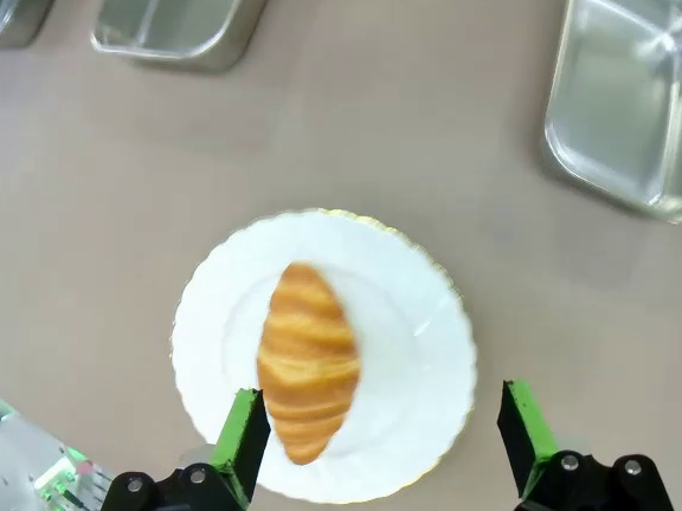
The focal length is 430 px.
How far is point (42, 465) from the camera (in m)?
0.451
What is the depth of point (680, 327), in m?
0.277
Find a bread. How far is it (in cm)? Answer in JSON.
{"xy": [304, 360], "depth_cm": 26.8}
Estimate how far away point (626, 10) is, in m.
0.247
